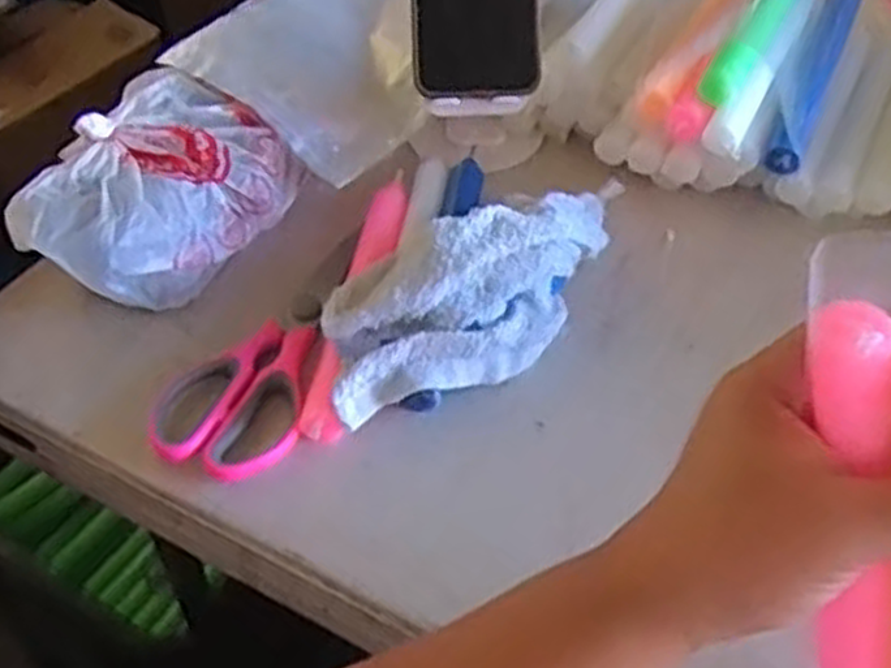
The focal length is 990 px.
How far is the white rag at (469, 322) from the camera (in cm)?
53.6
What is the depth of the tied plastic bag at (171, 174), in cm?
58.3
